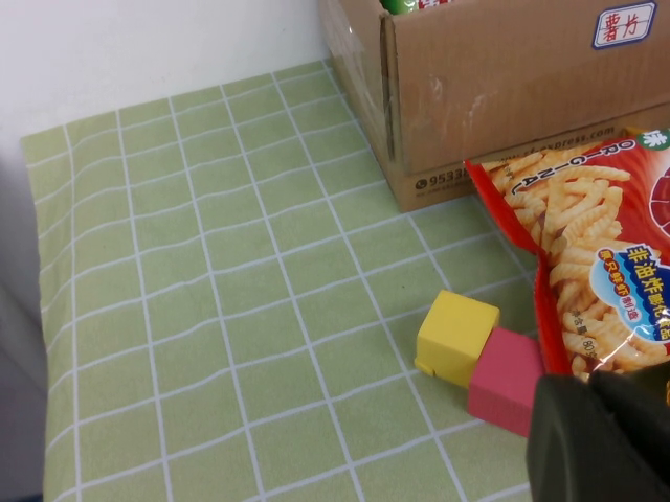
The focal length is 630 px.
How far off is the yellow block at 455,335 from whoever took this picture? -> 34.4 centimetres
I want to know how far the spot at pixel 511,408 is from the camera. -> 32.4 centimetres
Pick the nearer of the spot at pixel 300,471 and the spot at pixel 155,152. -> the spot at pixel 300,471
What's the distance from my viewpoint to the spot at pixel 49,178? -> 55.2 centimetres
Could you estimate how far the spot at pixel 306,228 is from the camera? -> 46.1 centimetres
